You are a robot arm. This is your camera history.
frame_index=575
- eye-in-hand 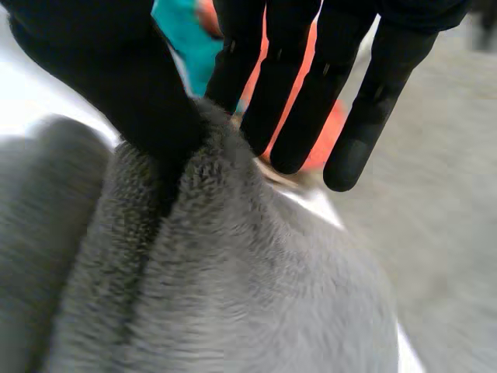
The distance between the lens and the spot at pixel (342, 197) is 758mm.
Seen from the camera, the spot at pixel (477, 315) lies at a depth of 532mm.
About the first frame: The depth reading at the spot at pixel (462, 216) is 591mm.
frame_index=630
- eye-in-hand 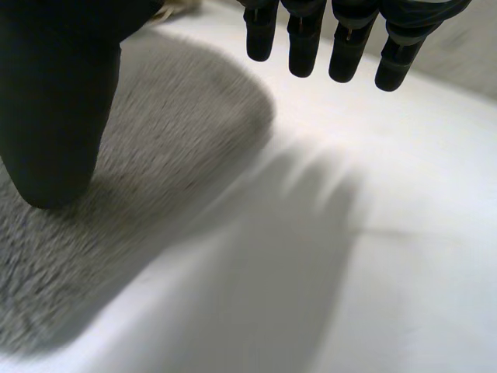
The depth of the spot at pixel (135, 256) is 147mm.
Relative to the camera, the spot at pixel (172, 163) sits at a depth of 202mm.
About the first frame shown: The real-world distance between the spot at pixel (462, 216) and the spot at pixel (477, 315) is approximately 179mm.
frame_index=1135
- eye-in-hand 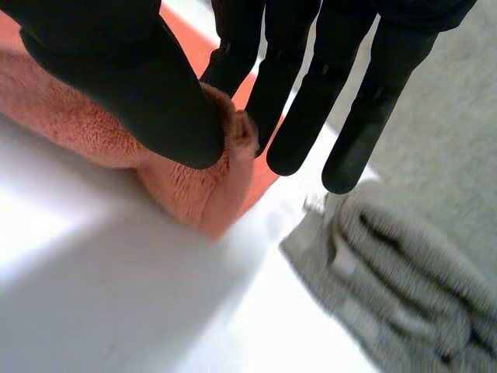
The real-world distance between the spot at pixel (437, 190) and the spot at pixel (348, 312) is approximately 481mm.
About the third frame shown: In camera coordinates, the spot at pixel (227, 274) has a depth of 211mm.
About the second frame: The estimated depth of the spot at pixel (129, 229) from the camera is 159mm.
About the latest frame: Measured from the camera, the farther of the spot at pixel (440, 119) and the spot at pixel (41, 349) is the spot at pixel (440, 119).
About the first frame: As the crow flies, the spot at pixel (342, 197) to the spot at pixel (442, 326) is 329mm.
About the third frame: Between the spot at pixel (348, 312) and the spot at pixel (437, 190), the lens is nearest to the spot at pixel (348, 312).
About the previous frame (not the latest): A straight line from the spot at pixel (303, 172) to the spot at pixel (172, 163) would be 92mm long.
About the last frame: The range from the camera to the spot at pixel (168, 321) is 164mm.
